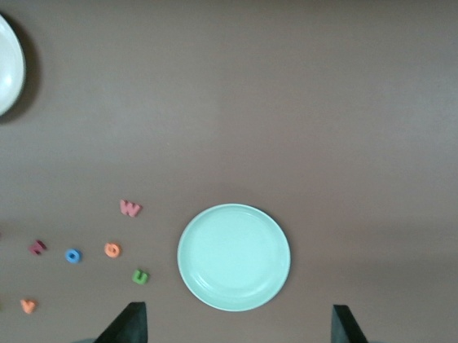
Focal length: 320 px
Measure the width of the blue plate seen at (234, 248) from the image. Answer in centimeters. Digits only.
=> 19.8
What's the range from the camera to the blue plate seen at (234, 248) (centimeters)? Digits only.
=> 57.7
